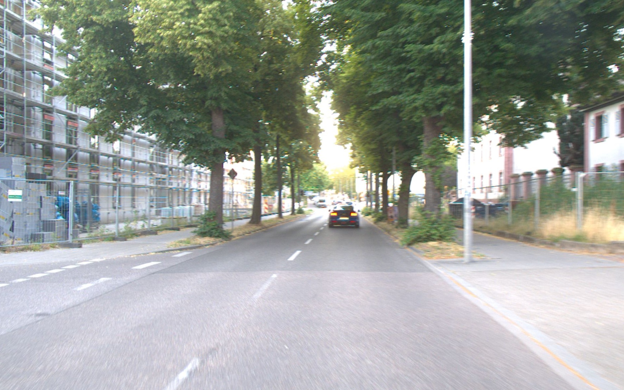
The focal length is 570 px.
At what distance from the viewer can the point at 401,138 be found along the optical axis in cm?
2797

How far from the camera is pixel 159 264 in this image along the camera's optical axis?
14.4 m

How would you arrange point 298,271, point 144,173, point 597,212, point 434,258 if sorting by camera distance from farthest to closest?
point 144,173 → point 597,212 → point 434,258 → point 298,271

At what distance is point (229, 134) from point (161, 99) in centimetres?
338

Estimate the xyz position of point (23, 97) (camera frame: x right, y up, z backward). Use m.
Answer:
(-15.60, 5.01, -31.08)

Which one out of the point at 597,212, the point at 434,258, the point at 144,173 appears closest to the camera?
the point at 434,258

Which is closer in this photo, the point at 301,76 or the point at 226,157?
the point at 226,157

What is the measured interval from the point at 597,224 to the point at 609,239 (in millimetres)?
895

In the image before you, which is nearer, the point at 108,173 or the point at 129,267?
the point at 129,267

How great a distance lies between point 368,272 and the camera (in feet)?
38.6

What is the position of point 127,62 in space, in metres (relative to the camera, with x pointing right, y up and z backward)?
(-7.51, 5.15, -23.23)

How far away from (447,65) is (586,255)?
735cm

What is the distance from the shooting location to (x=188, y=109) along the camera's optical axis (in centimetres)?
2395

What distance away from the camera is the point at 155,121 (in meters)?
23.0

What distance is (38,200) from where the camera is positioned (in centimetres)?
2331

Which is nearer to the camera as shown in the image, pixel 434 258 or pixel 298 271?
pixel 298 271

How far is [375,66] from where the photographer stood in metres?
18.1

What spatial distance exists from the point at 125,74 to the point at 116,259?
1033 centimetres

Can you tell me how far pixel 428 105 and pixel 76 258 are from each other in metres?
11.1

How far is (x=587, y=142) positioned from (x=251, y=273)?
30.3 meters

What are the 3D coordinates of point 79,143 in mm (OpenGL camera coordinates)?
(-16109, 3384, -39855)

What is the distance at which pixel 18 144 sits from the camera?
111ft

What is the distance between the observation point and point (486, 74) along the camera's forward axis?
16870 millimetres
